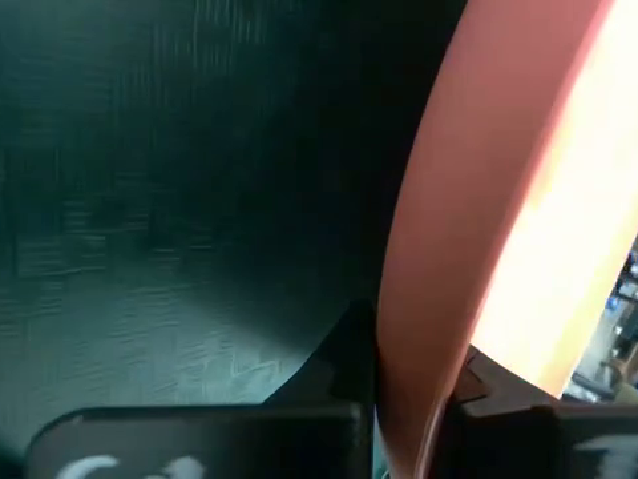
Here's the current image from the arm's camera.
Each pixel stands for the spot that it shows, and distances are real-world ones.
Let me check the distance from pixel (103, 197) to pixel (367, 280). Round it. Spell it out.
Four inches.

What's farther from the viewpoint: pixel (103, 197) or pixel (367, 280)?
Pixel (367, 280).

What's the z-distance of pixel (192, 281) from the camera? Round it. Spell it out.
Four inches.

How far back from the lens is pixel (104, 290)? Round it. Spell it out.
Four inches.

